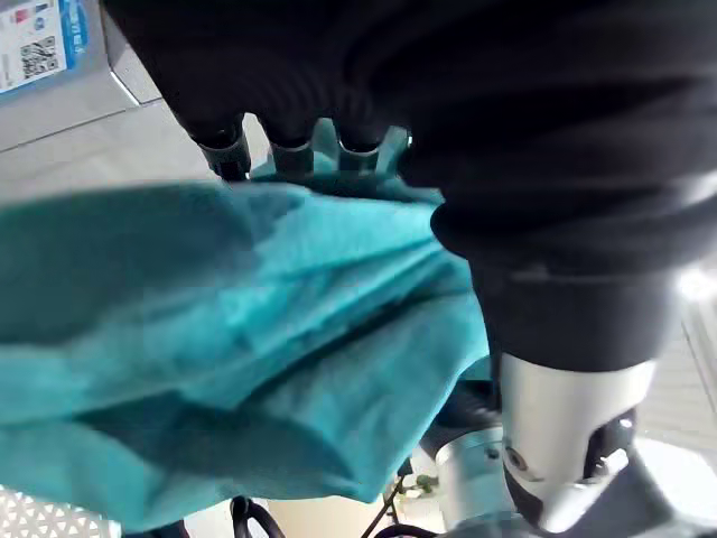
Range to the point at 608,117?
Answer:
Its depth is about 4.5 cm.
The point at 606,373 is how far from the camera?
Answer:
Estimated at 6.9 cm.
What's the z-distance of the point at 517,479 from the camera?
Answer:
It's 10.3 cm away.
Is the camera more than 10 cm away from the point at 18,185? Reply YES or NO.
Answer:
YES
